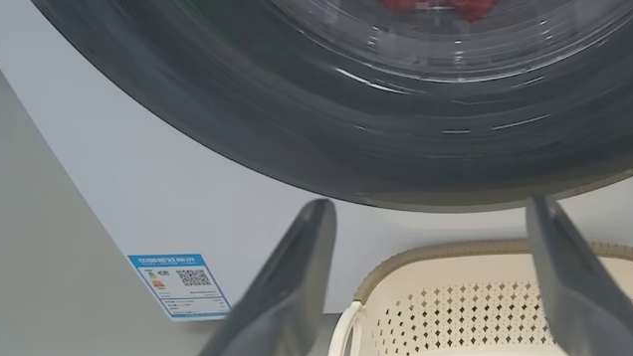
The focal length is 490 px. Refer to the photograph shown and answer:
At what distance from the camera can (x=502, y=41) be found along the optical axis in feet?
1.008

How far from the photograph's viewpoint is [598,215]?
0.387 metres

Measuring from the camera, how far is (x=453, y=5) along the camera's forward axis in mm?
317

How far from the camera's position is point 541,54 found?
0.982ft

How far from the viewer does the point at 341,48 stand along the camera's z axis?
0.329 meters

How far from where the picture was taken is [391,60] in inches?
12.88

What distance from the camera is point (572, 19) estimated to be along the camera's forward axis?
0.286m

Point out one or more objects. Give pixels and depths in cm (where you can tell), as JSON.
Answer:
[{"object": "white washing machine", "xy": [114, 175]}, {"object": "small blue label", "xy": [179, 284], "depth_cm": 48.4}, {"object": "washing machine door", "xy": [184, 77]}, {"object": "cream basket", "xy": [463, 315]}]
